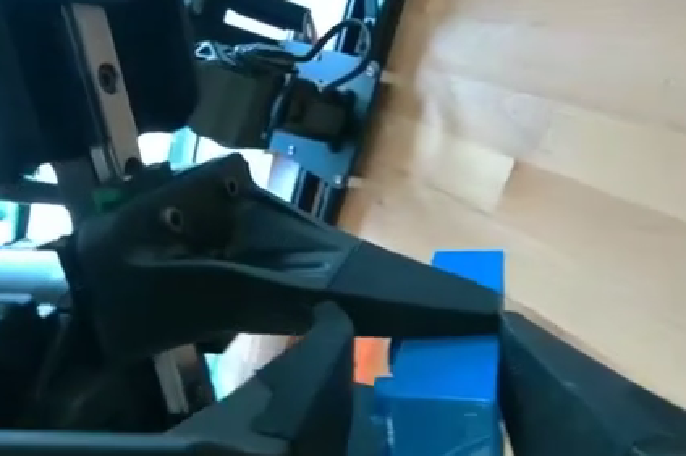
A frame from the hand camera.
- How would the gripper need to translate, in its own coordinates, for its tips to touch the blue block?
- 0.1 cm right, 0.4 cm down, 1.5 cm back
